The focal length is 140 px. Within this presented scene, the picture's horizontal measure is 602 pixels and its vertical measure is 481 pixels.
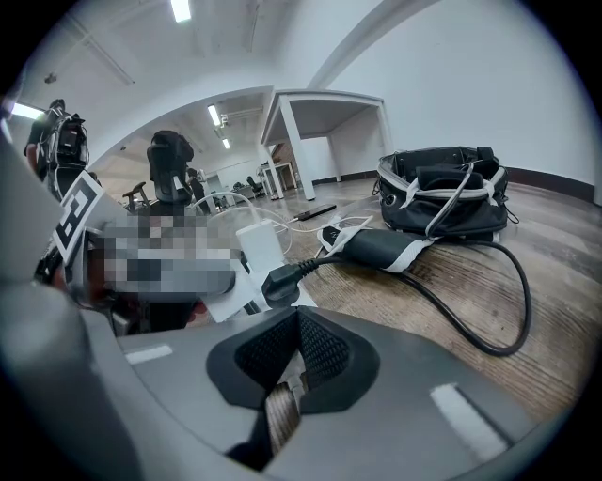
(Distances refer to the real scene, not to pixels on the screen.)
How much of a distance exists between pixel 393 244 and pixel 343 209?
41.0cm

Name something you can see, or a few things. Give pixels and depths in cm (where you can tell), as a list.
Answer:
- black bag (442, 193)
- black power brick (376, 249): 13.5 cm

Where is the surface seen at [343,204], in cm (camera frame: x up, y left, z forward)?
(15.2, -19.5, 60.7)

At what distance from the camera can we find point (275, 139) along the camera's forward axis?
1464 millimetres

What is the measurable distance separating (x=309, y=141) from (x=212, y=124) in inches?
173.86

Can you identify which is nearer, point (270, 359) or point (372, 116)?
point (270, 359)

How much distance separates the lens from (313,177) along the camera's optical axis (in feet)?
9.038

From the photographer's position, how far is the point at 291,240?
0.329m

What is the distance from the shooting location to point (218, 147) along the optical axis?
4777mm

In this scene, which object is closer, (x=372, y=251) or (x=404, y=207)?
(x=372, y=251)

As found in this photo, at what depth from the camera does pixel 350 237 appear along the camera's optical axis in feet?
0.480

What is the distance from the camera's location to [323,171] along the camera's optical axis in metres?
2.402

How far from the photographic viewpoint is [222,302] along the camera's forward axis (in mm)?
105

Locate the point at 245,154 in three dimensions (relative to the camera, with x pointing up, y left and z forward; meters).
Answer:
(3.554, 2.281, 5.274)

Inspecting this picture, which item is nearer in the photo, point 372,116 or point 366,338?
point 366,338

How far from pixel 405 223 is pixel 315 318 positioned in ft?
0.737

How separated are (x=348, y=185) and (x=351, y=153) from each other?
2.374 ft

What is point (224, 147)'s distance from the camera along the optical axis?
4.857 m
